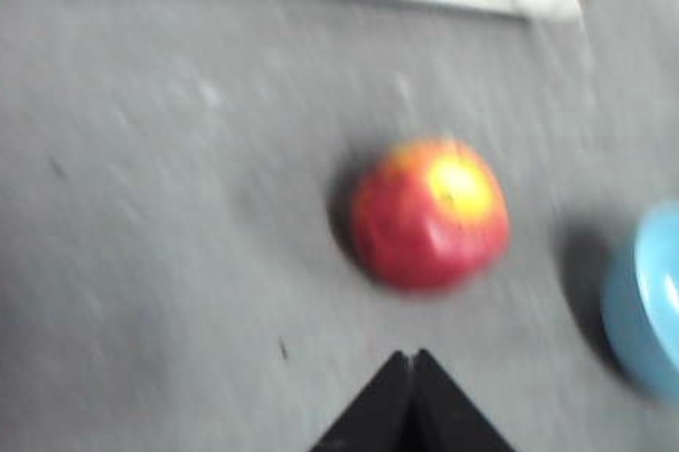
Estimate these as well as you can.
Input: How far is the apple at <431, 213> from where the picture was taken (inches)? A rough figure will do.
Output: 13 in.
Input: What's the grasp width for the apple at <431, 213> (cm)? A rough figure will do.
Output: 8 cm.
